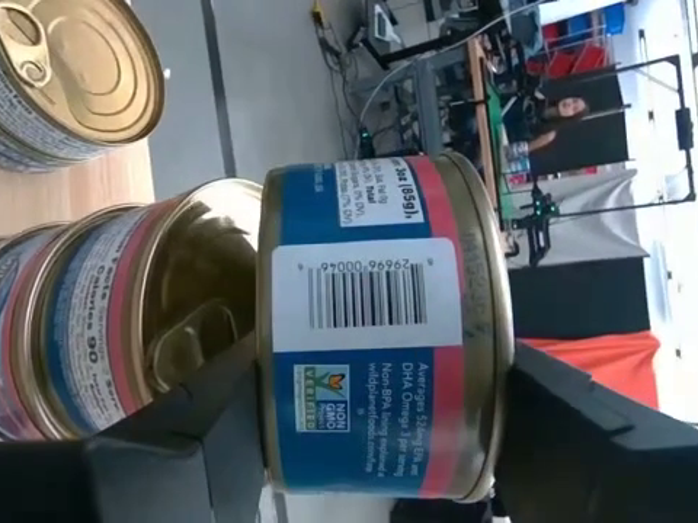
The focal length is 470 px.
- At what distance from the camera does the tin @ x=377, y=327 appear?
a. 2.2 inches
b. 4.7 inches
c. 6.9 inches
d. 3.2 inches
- d. 3.2 inches
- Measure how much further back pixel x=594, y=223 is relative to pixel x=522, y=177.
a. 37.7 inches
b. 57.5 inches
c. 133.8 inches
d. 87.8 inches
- a. 37.7 inches
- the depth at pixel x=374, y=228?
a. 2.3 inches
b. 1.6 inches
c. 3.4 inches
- c. 3.4 inches
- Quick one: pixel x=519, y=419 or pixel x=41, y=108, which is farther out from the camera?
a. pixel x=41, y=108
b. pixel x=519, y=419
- a. pixel x=41, y=108
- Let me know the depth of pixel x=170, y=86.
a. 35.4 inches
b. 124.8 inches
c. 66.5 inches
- c. 66.5 inches
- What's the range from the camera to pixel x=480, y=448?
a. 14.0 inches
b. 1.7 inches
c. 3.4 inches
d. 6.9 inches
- c. 3.4 inches
